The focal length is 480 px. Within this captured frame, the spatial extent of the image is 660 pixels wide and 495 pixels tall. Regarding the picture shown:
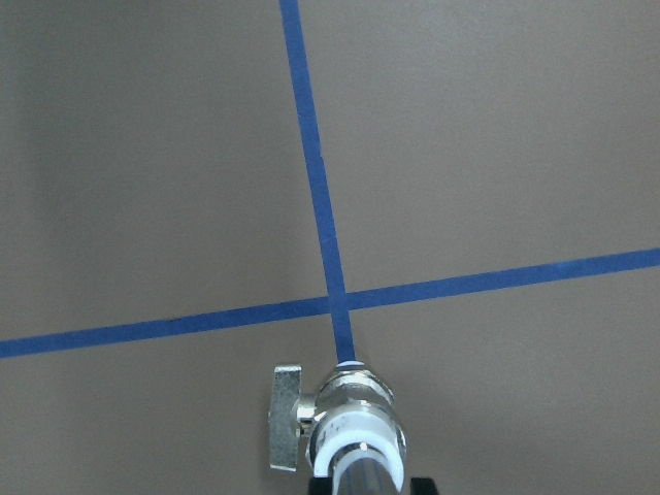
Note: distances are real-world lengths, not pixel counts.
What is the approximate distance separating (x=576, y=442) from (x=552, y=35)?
0.226 m

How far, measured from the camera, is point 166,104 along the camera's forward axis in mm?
267

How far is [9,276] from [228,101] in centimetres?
16.2

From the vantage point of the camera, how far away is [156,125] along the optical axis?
268 mm

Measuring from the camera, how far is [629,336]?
0.861 ft

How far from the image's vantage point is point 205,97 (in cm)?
26.6

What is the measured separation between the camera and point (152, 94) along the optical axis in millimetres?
267

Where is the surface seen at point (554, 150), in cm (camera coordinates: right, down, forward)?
(12.3, -5.2, 26.0)

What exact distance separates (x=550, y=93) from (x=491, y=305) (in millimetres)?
121

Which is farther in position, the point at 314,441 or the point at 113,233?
the point at 113,233

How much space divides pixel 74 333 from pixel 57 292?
2.6 cm

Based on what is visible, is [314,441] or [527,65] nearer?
[314,441]

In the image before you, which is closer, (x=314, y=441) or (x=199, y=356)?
(x=314, y=441)

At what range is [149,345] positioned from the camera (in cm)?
27.2

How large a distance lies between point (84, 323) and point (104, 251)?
0.143 feet

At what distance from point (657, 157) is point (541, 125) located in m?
0.065

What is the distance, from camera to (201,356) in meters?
0.271

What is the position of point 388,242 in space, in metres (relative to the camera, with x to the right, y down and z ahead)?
(0.032, -0.002, 0.265)

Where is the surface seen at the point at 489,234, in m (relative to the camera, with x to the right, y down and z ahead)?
(0.088, -0.006, 0.263)

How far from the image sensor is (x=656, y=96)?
0.844 feet

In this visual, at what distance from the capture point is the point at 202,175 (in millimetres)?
268
